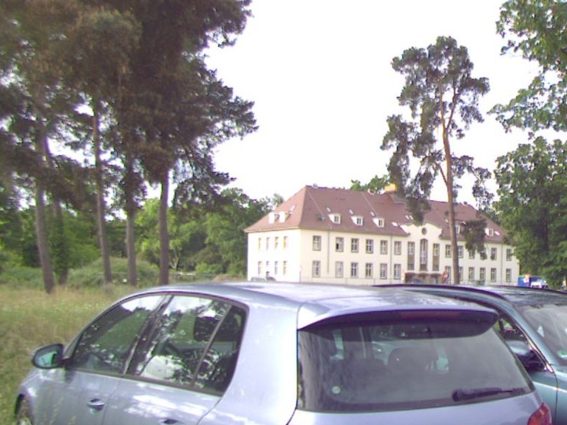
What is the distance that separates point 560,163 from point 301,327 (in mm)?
74963

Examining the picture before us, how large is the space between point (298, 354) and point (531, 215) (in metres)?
76.0

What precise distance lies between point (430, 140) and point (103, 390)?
59701mm

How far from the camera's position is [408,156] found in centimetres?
6141

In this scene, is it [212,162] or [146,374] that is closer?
[146,374]

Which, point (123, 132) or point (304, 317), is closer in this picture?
point (304, 317)

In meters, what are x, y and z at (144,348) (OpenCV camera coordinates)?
(-0.68, 0.66, 3.83)

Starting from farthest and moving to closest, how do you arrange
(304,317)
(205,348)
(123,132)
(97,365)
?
(123,132), (97,365), (205,348), (304,317)

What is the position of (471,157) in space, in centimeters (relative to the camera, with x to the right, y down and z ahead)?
(1582, -457, 6098)

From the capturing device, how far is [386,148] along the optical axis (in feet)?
197

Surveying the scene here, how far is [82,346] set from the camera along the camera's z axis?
15.1 feet

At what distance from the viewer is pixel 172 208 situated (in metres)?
50.9

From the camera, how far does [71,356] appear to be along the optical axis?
4.59 m

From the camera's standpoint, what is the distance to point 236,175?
5298cm

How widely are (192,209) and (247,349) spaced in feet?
162

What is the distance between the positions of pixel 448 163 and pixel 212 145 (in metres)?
19.6

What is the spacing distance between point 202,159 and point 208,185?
1.97 m

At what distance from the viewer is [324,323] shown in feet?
9.35

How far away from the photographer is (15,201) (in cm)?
996

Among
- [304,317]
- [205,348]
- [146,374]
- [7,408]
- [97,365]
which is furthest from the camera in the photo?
[7,408]

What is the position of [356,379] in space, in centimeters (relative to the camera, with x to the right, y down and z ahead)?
(45, 100, 452)

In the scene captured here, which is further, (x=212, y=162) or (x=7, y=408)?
(x=212, y=162)

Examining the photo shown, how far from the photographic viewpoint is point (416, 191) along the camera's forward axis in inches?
2406
